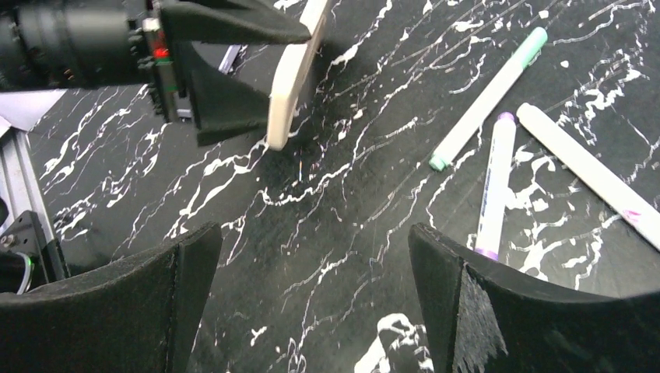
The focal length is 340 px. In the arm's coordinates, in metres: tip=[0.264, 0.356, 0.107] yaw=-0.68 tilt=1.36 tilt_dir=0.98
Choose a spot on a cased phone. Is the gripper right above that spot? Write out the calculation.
Cased phone: pixel (292, 78)
Going straight down, the gripper lands at: (371, 272)
Gap right in the image ≈ -0.016 m
Gap up in the image ≈ 0.101 m
Image right, in the arm's axes = (cos(yaw), sin(yaw)) = (cos(-0.68), sin(-0.68)) = (0.778, -0.629)
Image up, in the arm's axes = (-sin(yaw), cos(yaw)) = (0.629, 0.778)
Move = gap right × image right + gap up × image up = -0.016 × (0.778, -0.629) + 0.101 × (0.629, 0.778) = (0.051, 0.089) m
New position = tip + move = (0.264, 0.356) + (0.051, 0.089) = (0.315, 0.445) m
Distance to move = √(0.051² + 0.089²) = 0.103 m
Lined up (within 0.02 m)? 0.103 ≥ 0.02, so no
